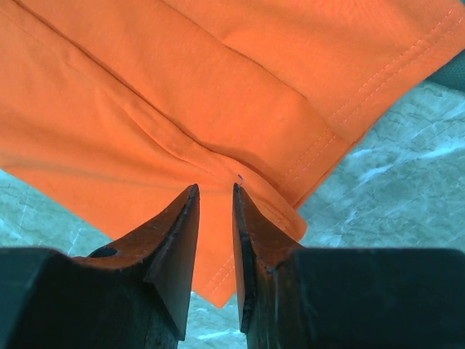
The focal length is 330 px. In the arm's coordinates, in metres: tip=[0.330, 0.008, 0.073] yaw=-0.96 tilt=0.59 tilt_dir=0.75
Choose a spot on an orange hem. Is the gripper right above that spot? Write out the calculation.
Orange hem: pixel (442, 41)
Going straight down, the gripper lands at: (225, 162)
Offset right in the image ~ 0.106 m
Offset up in the image ~ 0.066 m
Image right, in the arm's axes = (cos(yaw), sin(yaw)) = (cos(-0.96), sin(-0.96)) = (0.574, -0.819)
Image up, in the arm's axes = (-sin(yaw), cos(yaw)) = (0.819, 0.574)
Move = offset right * image right + offset up * image up = 0.106 * (0.574, -0.819) + 0.066 * (0.819, 0.574) = (0.115, -0.049) m
Goal = tip + move = (0.330, 0.008) + (0.115, -0.049) = (0.445, -0.041) m
Distance to move = sqrt(0.115**2 + (-0.049)**2) = 0.125 m
Lined up (within 0.02 m)? 0.125 >= 0.02, so no
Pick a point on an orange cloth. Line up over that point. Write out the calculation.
Orange cloth: pixel (286, 213)
Going straight down, the gripper lands at: (225, 162)
Offset right in the image ~ 0.036 m
Offset up in the image ~ -0.030 m
Image right, in the arm's axes = (cos(yaw), sin(yaw)) = (cos(-0.96), sin(-0.96)) = (0.574, -0.819)
Image up, in the arm's axes = (-sin(yaw), cos(yaw)) = (0.819, 0.574)
Move = offset right * image right + offset up * image up = 0.036 * (0.574, -0.819) + (-0.030) * (0.819, 0.574) = (-0.004, -0.047) m
Goal = tip + move = (0.330, 0.008) + (-0.004, -0.047) = (0.326, -0.039) m
Distance to move = sqrt((-0.004)**2 + (-0.047)**2) = 0.047 m
Lined up already (within 0.02 m)? 0.047 >= 0.02, so no
